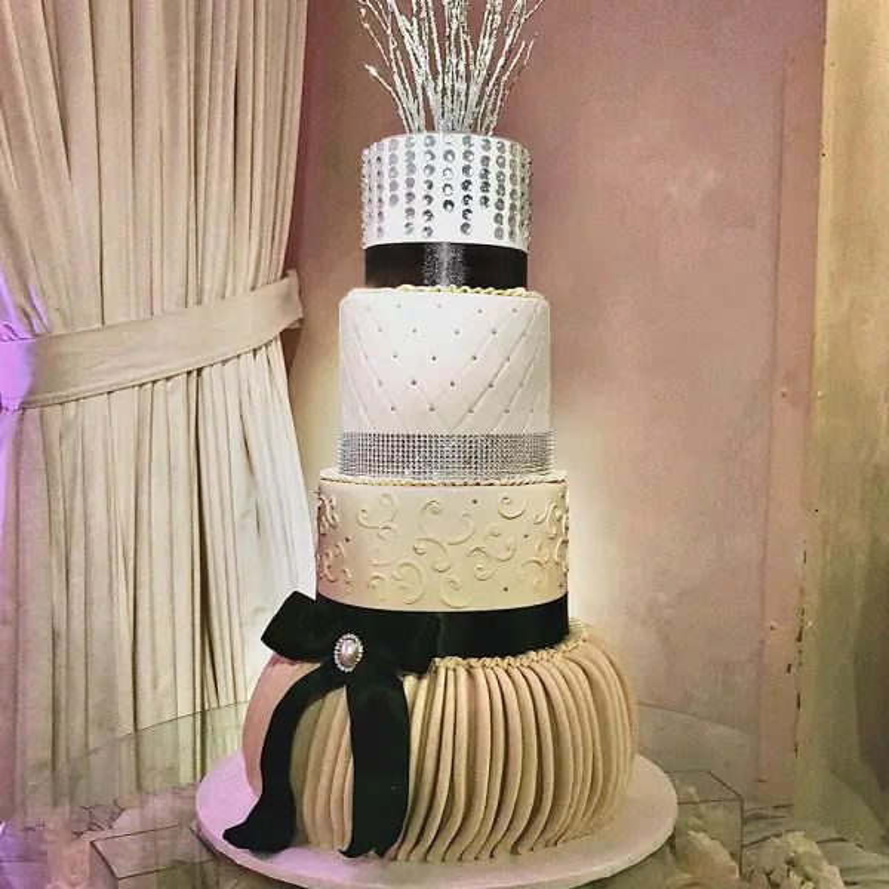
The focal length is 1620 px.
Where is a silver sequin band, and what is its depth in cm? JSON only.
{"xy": [445, 455], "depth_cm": 149.6}
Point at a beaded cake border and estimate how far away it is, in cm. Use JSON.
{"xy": [443, 483], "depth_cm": 148.2}
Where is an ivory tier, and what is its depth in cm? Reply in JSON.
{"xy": [474, 751], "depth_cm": 141.1}
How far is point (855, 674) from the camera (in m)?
1.835
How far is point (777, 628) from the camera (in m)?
1.886
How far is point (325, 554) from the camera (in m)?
1.548
